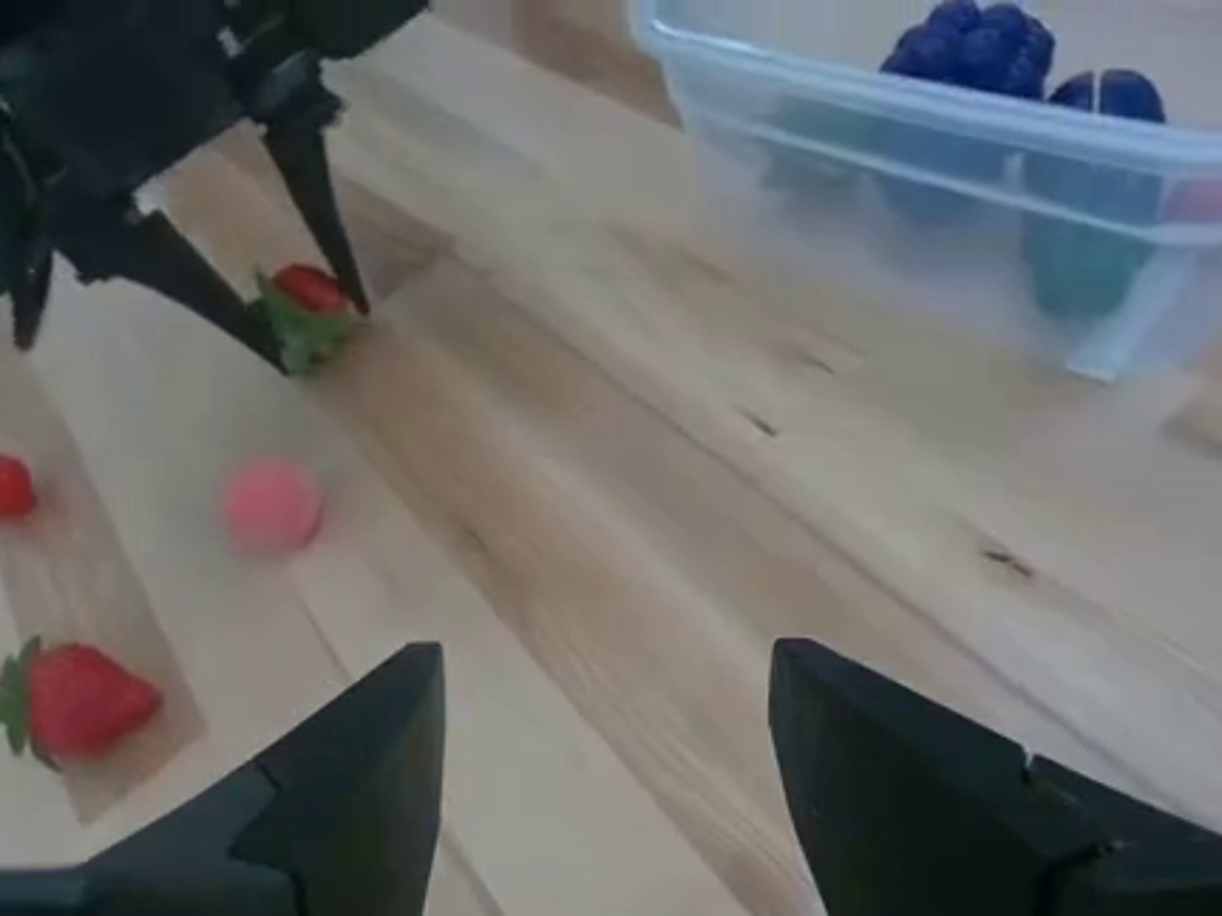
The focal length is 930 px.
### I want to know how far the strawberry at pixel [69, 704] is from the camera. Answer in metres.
0.267 metres

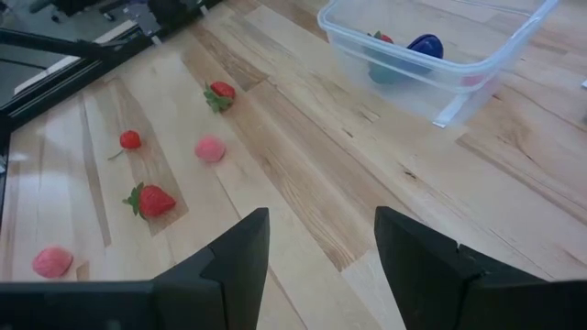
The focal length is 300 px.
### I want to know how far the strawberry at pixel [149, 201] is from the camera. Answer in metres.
0.306 metres

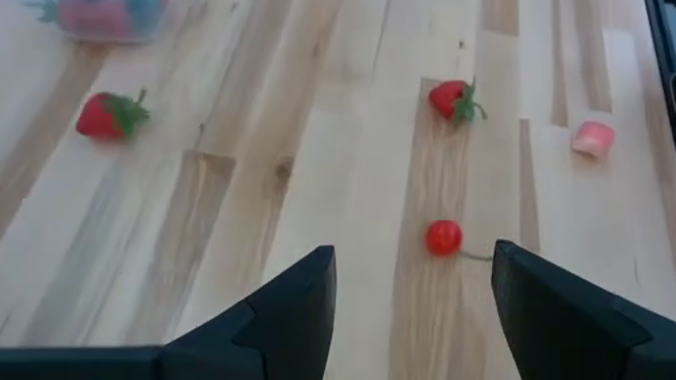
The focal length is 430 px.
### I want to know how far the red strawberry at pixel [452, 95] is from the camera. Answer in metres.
0.348 metres

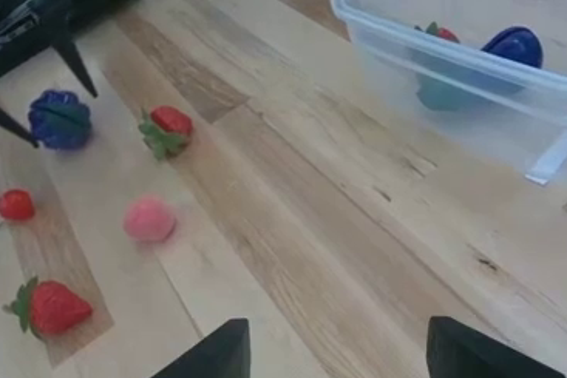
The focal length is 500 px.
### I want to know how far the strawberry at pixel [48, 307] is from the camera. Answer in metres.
0.306 metres

